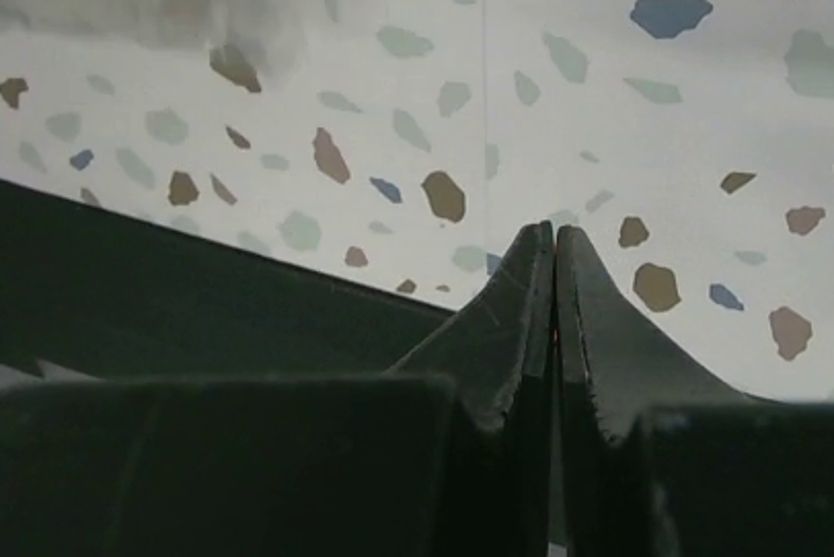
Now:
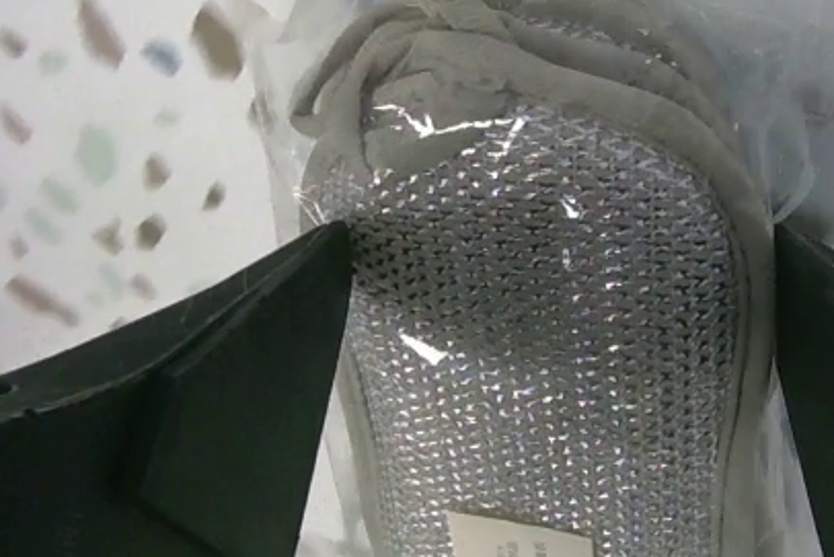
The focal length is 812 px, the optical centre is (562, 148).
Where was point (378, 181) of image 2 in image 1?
out of view
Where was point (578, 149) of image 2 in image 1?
out of view
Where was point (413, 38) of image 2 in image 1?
out of view
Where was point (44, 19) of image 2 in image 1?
out of view
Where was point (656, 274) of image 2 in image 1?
out of view
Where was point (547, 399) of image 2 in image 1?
out of view
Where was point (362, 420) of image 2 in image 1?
out of view
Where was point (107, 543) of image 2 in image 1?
on the gripper
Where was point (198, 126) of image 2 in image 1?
out of view
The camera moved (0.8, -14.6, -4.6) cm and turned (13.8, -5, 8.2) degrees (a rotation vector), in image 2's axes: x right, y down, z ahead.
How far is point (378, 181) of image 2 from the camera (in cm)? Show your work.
Match in image 1: out of view, so can't triangulate
Depth by eye ≈ 13.6 cm
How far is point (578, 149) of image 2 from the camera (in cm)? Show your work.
Match in image 1: out of view, so can't triangulate
Depth by eye ≈ 12.6 cm
